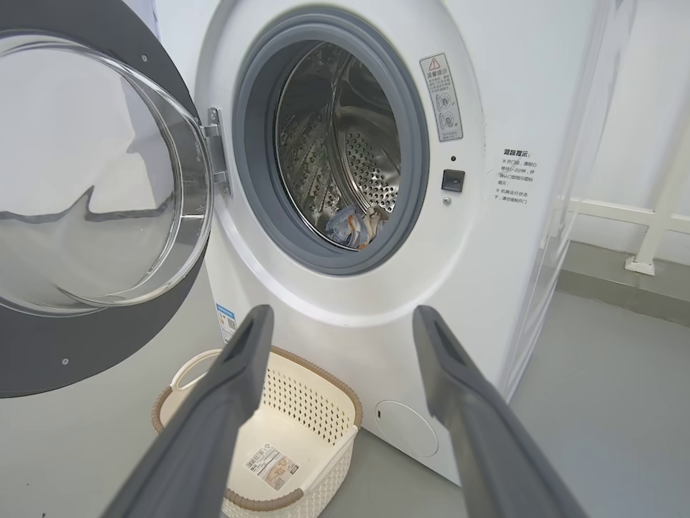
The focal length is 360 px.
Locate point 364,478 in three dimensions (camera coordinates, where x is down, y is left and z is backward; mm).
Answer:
(326, -29, -526)

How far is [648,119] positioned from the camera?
85.1cm

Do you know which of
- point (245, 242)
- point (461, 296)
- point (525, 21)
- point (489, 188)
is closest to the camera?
point (525, 21)

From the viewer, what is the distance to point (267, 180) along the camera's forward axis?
0.572 meters

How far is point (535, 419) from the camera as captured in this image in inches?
24.54

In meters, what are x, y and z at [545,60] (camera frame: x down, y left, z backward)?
(-0.150, -0.151, -0.266)

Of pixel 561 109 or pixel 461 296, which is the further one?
pixel 461 296

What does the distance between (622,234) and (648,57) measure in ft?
1.446

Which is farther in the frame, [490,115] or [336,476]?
[336,476]

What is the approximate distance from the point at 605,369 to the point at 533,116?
69.5 cm

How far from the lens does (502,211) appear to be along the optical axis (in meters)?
0.324

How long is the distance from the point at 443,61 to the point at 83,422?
0.804m

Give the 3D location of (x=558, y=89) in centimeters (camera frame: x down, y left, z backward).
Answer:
(-12.8, -16.1, -26.8)

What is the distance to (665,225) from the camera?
88.1cm

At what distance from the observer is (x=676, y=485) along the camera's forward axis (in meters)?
0.514

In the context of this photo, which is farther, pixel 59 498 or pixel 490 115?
pixel 59 498

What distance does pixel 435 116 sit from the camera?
344 mm

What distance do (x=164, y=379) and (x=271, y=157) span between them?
19.97 inches

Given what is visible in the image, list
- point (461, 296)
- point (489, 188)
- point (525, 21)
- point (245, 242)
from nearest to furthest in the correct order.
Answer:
point (525, 21) → point (489, 188) → point (461, 296) → point (245, 242)

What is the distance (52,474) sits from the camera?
0.526 meters

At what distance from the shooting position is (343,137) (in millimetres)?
753

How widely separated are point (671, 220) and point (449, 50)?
906mm

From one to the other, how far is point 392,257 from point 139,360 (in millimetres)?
653
